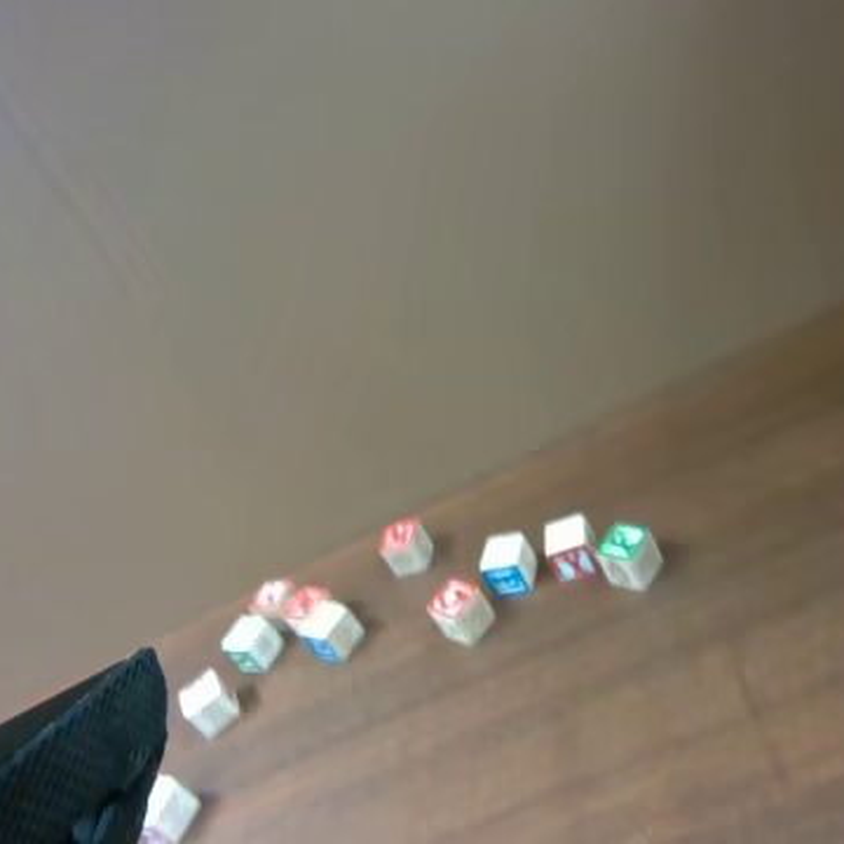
Operator: Is the gripper currently to the right of the red-faced cube at (568, 531), so that it must move left? Yes or no?
Robot: No.
Operator: Is the white cube at (458, 608) located at the right of the gripper, in this picture? Yes or no?
Robot: No.
Operator: How far away does the red-faced cube at (568, 531) sit from the point where this was shot? No need to be exact. Reply in plain English.
Robot: 538 millimeters.
Operator: Where is the blue-print cube at (509, 563) left-right relative to the gripper fingers, and how far? No need to be exact. Reply in plain English.
Robot: 19 millimeters to the left, approximately.
